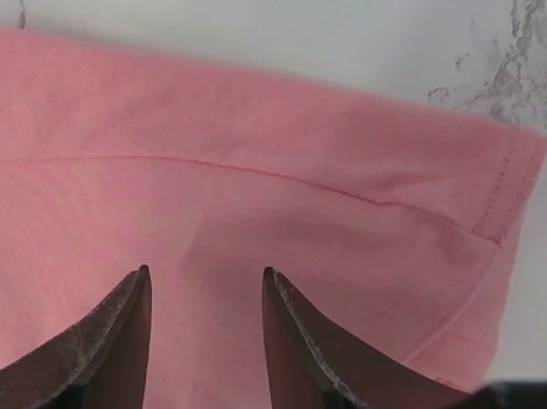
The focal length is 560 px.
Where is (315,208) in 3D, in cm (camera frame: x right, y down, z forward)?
(1.3, 0.1, 17.3)

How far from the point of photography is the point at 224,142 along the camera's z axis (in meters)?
0.170

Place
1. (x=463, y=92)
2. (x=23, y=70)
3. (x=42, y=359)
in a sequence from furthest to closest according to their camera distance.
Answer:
(x=463, y=92), (x=23, y=70), (x=42, y=359)

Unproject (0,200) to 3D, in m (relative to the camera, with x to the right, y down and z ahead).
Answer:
(-0.086, -0.001, 0.168)

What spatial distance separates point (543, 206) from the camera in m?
0.188

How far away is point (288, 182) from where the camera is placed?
0.563 feet

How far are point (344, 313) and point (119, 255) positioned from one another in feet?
0.240

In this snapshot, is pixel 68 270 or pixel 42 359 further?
pixel 68 270

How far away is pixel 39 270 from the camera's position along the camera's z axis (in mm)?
173

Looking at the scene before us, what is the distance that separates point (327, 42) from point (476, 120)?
0.050m

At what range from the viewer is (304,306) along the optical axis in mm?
117

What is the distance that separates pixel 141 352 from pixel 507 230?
0.116 m

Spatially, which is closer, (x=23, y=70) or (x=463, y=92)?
(x=23, y=70)

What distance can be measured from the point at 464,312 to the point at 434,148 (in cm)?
5.3

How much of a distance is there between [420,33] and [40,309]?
14.9 cm

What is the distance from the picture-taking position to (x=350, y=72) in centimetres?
17.7

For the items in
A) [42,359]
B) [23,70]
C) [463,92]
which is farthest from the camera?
[463,92]

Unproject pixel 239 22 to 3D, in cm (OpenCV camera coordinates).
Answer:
(-1.1, -5.6, 17.3)

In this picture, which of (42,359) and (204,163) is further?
(204,163)

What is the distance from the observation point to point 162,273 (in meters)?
0.175

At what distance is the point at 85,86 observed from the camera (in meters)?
0.162

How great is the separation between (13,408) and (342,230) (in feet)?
0.410

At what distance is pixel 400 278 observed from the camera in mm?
177
